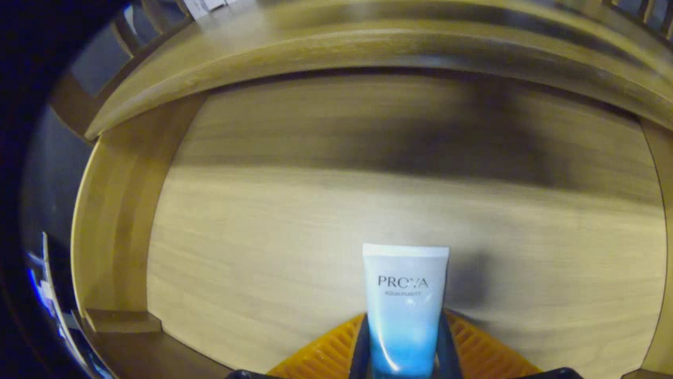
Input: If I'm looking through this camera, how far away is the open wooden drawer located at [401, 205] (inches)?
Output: 6.0 inches
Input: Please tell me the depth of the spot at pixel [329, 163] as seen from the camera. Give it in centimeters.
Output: 17.8 centimeters
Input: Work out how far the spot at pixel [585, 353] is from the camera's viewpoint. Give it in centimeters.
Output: 7.2 centimeters
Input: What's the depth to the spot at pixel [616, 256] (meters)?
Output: 0.089 meters
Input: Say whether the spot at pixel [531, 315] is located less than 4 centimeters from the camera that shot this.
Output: no
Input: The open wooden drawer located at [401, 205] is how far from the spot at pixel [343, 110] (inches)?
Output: 3.8 inches
